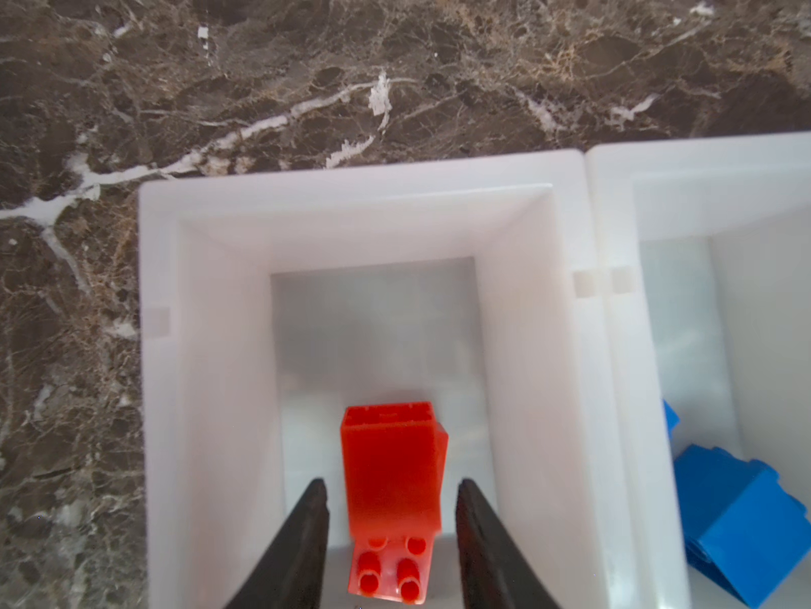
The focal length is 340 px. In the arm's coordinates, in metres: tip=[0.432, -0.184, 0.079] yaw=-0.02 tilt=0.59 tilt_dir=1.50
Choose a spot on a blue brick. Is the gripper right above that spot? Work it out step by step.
Blue brick: at (749, 531)
Going straight down, the gripper lands at: (384, 460)
Offset right in the image: about 0.139 m
Offset up in the image: about -0.026 m
Image right, in the arm's axes = (cos(yaw), sin(yaw)) = (cos(-0.02), sin(-0.02)) = (1.000, -0.020)
Image up, in the arm's axes = (-sin(yaw), cos(yaw)) = (0.020, 1.000)
Move = offset right * image right + offset up * image up = 0.139 * (1.000, -0.020) + (-0.026) * (0.020, 1.000) = (0.138, -0.029) m
New position = tip + move = (0.432, -0.184) + (0.138, -0.029) = (0.570, -0.213) m
Distance to move = sqrt(0.138^2 + (-0.029)^2) = 0.141 m
Lined up (within 0.02 m)? 0.141 >= 0.02, so no
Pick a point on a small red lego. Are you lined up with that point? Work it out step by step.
Small red lego: at (394, 436)
Going straight down, the gripper lands at: (384, 460)
Offset right in the image: about 0.004 m
Offset up in the image: about 0.008 m
Image right, in the arm's axes = (cos(yaw), sin(yaw)) = (cos(-0.02), sin(-0.02)) = (1.000, -0.020)
Image up, in the arm's axes = (-sin(yaw), cos(yaw)) = (0.020, 1.000)
Move = offset right * image right + offset up * image up = 0.004 * (1.000, -0.020) + 0.008 * (0.020, 1.000) = (0.004, 0.008) m
New position = tip + move = (0.432, -0.184) + (0.004, 0.008) = (0.436, -0.176) m
Distance to move = sqrt(0.004^2 + 0.008^2) = 0.009 m
Lined up (within 0.02 m)? 0.009 < 0.02, so yes
